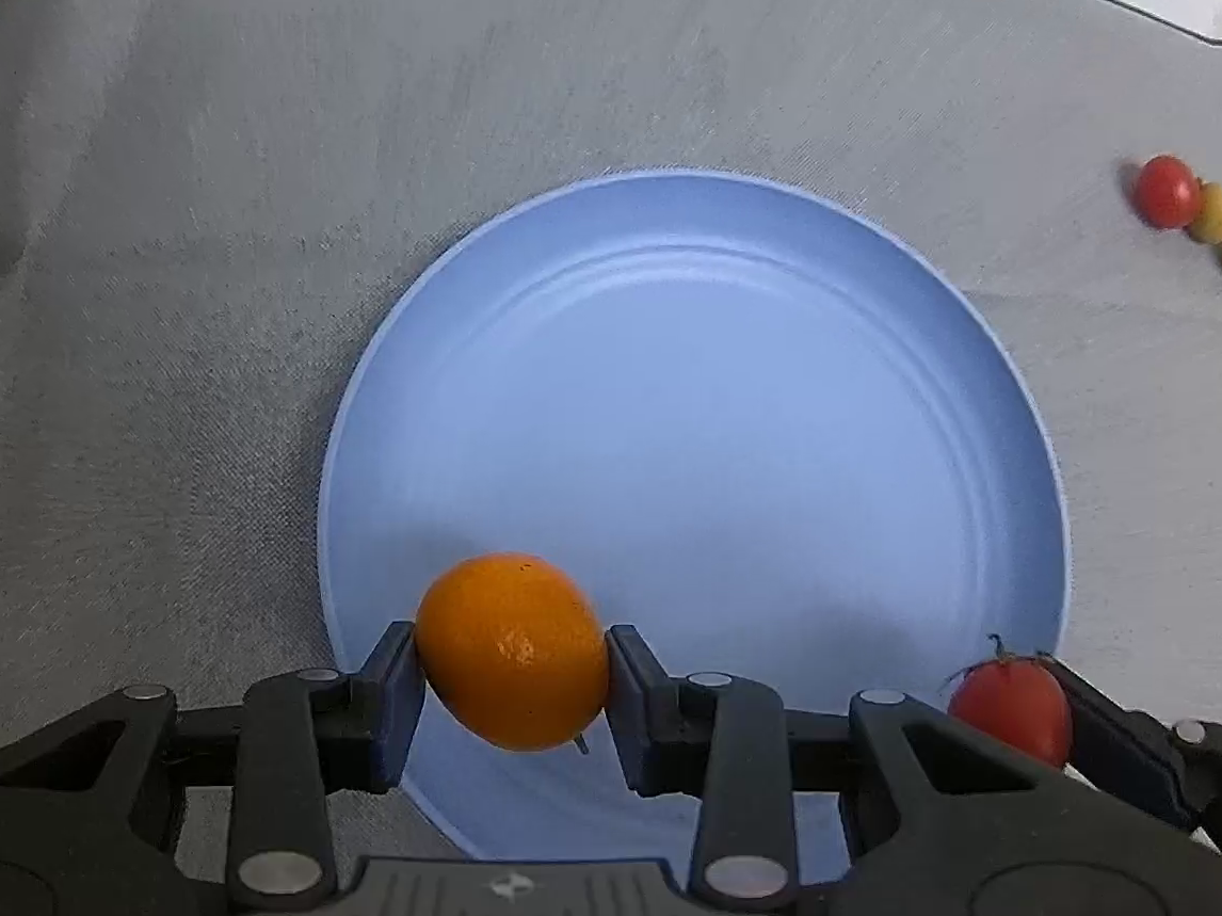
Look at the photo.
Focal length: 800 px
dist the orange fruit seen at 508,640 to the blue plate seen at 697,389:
10 centimetres
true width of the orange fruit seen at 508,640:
3 centimetres
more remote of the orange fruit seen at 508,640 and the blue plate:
the blue plate
